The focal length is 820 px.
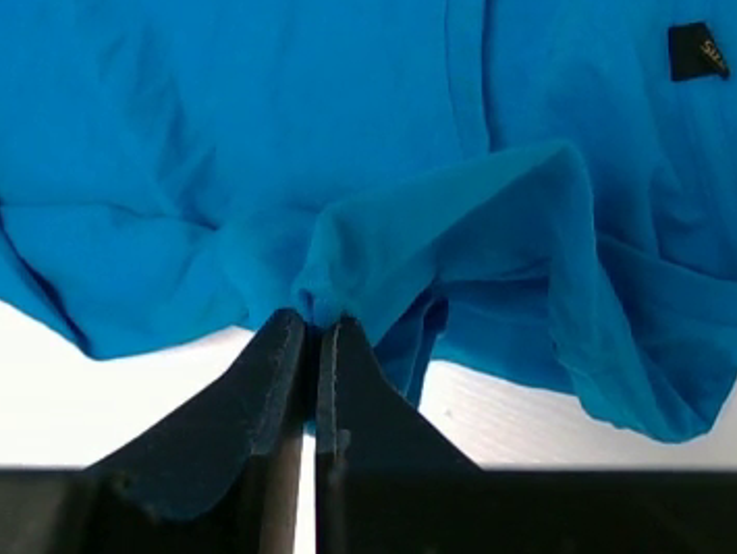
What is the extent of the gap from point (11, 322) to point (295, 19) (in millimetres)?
231

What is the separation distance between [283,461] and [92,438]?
1.123ft

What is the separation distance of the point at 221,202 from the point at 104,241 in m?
0.06

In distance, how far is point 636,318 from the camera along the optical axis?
274mm

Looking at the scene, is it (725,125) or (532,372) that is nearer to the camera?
(725,125)

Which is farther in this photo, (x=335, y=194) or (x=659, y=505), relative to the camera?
(x=335, y=194)

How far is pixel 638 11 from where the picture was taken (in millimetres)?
247

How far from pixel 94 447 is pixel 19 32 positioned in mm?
208

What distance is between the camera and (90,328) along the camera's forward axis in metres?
0.38

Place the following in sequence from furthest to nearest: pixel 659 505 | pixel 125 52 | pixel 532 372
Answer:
pixel 125 52
pixel 532 372
pixel 659 505

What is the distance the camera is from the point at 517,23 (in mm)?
268

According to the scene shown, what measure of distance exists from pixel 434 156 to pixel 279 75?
7.0 cm

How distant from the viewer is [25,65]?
35.9 cm

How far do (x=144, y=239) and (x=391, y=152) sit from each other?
0.12m

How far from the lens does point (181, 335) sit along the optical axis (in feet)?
1.18

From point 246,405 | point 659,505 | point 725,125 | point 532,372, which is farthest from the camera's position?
point 532,372

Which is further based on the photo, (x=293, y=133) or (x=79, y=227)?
(x=79, y=227)

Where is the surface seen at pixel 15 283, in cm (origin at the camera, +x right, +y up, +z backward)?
(-17.0, -0.3, -38.8)

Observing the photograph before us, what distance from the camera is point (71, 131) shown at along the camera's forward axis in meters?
0.36

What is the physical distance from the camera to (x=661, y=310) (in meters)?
0.27

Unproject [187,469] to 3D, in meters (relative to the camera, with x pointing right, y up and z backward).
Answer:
(-0.017, -0.018, -0.078)

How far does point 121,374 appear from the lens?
0.40 metres

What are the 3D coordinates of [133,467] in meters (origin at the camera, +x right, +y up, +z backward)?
(-0.022, -0.018, -0.078)
